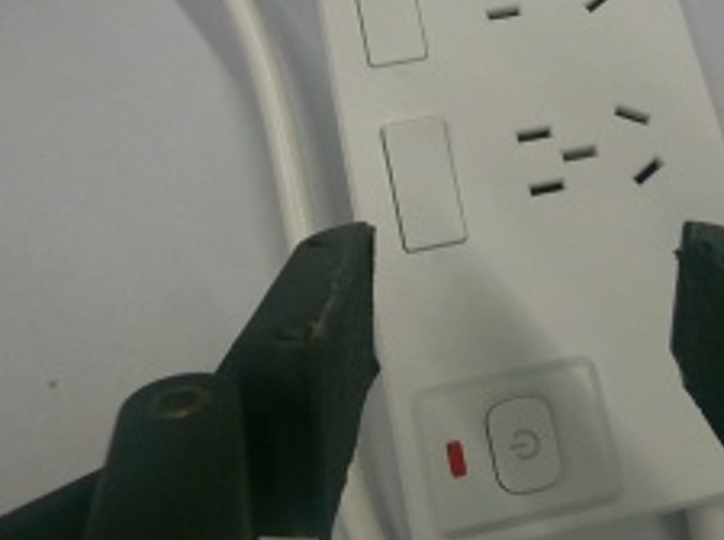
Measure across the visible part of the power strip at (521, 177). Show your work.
Actual span: about 8.3 cm
Edges: (356, 206), (721, 143)
Apparent span = sqrt((721 - 356)^2 + (206 - 143)^2) = 370 px
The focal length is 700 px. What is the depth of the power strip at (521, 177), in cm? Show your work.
Distance from the camera = focal length * actual span / apparent span = 700 * 8.3 / 370 = 15.7 cm
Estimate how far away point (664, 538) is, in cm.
15.9
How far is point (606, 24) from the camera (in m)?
0.16
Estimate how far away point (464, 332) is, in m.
0.14
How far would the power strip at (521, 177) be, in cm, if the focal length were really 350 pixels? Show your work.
Distance from the camera = focal length * actual span / apparent span = 350 * 8.3 / 370 = 7.9 cm
